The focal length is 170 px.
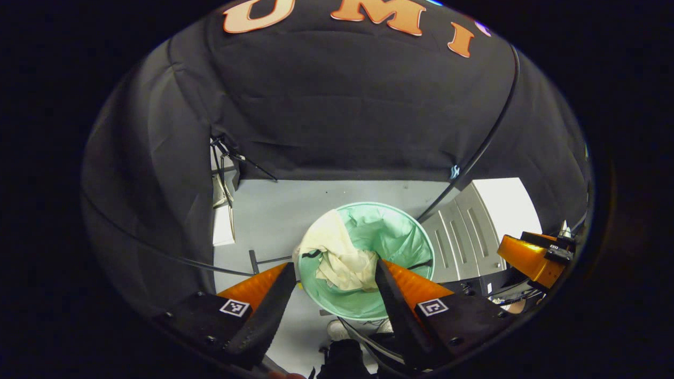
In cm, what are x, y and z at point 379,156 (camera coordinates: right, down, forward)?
(25.2, -22.5, 97.4)

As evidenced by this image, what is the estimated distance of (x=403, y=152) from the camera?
93.6 cm

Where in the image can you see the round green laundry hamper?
(405, 234)

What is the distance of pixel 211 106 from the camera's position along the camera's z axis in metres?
0.523

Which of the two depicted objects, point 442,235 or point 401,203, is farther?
point 401,203

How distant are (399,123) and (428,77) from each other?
0.316 m

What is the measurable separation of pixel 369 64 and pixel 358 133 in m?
0.403

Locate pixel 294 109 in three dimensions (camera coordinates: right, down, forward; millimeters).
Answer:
(-186, -403, 662)

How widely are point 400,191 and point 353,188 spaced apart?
349 mm

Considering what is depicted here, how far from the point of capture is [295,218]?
98.4 cm

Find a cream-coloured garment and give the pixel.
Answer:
[338,258]

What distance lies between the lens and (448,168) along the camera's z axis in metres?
1.078

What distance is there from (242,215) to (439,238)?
1.095 meters

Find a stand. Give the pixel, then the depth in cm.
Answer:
(223, 173), 84.8 cm

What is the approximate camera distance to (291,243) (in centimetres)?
87.7

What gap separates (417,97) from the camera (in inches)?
22.90

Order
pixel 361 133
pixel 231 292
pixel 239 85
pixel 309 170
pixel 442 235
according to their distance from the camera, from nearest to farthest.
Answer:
1. pixel 231 292
2. pixel 239 85
3. pixel 442 235
4. pixel 361 133
5. pixel 309 170

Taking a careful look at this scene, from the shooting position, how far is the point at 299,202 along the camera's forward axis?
1063 mm

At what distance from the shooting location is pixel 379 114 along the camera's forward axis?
70.8cm

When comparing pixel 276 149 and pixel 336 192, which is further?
pixel 336 192
